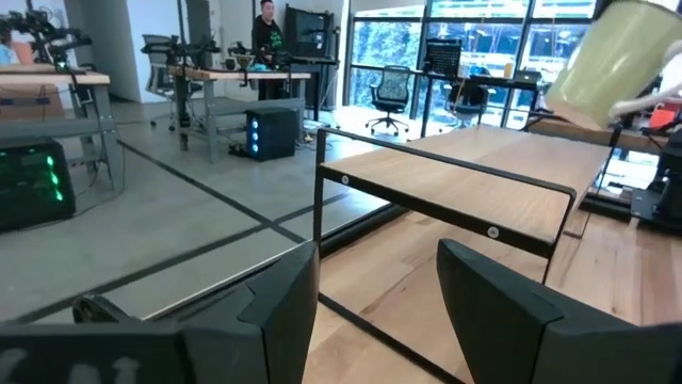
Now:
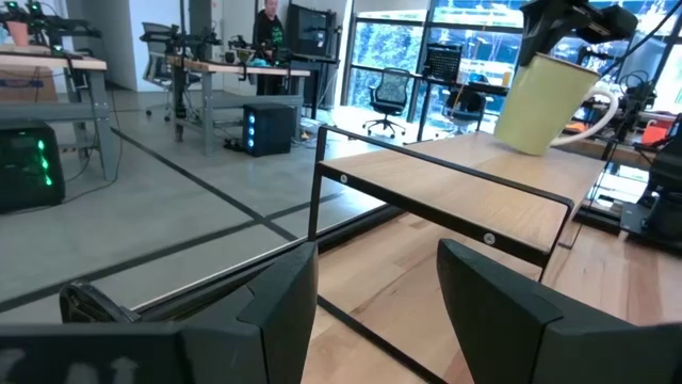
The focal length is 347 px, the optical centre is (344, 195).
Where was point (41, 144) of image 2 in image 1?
[49, 160]
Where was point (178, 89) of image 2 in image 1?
[181, 98]
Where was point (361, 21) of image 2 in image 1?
[359, 21]
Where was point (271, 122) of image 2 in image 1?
[274, 126]
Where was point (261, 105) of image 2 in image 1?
[263, 109]
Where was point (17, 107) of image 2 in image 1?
[25, 125]
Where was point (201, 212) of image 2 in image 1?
[210, 219]
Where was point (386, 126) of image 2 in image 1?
[389, 124]
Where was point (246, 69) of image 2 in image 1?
[247, 75]
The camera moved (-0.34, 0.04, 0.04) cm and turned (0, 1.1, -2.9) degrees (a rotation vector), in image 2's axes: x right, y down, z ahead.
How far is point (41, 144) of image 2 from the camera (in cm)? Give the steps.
Same point in image 1: (49, 160)
Lens distortion: small
Corrected for the turn = (49, 160) rotated by (0, -1.1, 2.9) degrees = (40, 144)
Disparity in x = 40 − 41 = -1 px, too small to triangulate
Estimated depth ≈ 210.2 cm
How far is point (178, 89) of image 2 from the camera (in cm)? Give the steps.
Same point in image 1: (181, 98)
Lens distortion: small
Corrected for the turn = (181, 98) rotated by (0, -1.1, 2.9) degrees = (178, 89)
Disparity in x = 178 − 178 = 0 px, too small to triangulate
Estimated depth ≈ 355.5 cm
